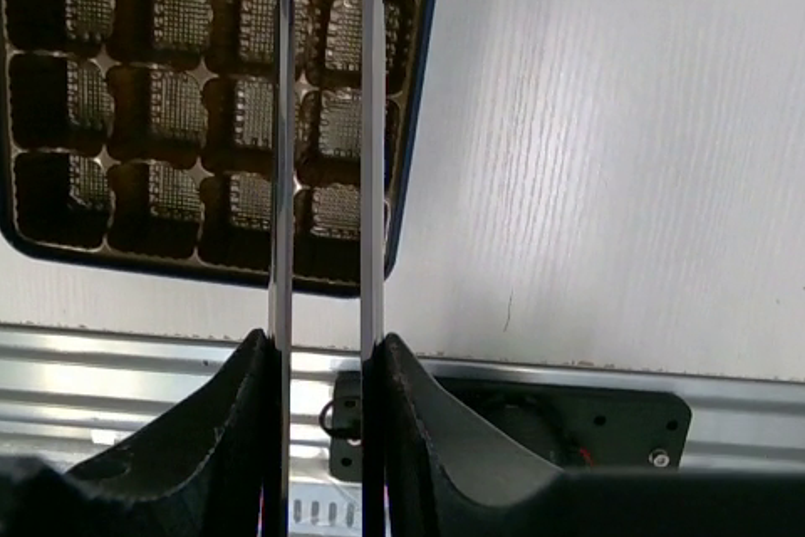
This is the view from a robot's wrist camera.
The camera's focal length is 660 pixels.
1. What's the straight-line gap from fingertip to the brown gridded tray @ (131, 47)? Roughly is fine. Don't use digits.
eight inches
